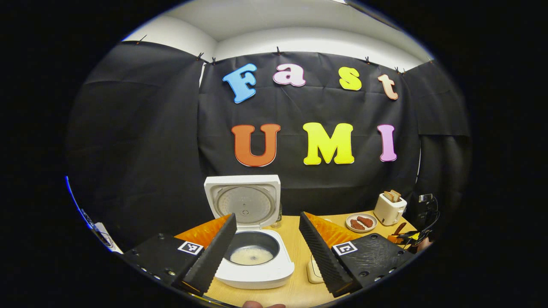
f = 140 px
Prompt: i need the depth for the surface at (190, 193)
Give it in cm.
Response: 72.2

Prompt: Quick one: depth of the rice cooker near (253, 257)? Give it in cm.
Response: 35.9

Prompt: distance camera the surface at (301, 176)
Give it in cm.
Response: 80.2

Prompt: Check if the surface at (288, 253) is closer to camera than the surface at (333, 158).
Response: Yes.

